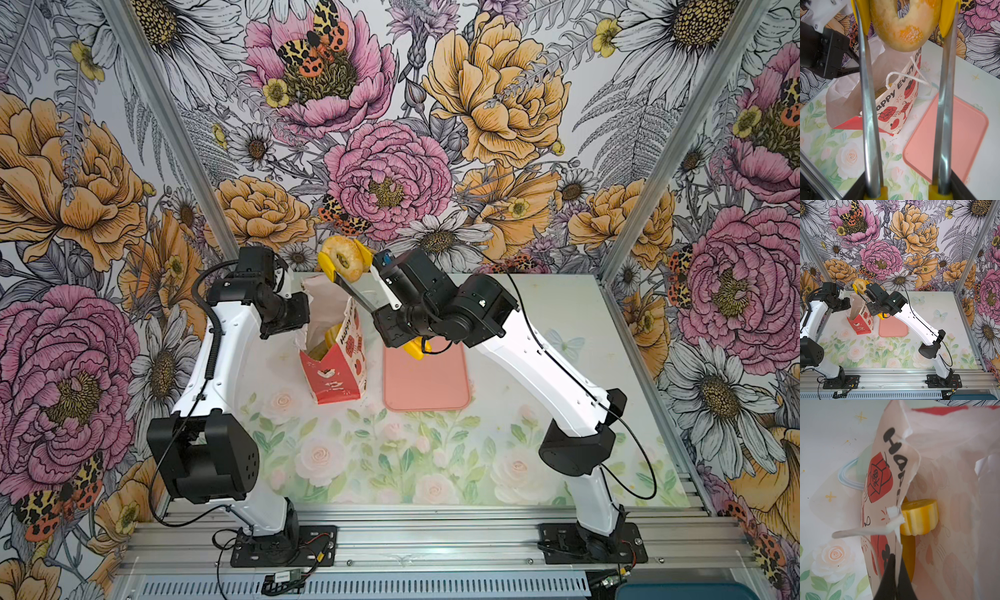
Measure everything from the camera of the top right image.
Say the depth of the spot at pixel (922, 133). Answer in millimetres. 401 mm
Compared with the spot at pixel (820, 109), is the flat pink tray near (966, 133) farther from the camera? No
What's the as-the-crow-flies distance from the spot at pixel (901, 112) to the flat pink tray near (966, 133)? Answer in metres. 0.269 m
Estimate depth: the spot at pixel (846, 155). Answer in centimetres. 41.0 cm
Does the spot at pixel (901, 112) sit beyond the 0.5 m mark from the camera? No
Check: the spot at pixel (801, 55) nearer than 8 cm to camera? No
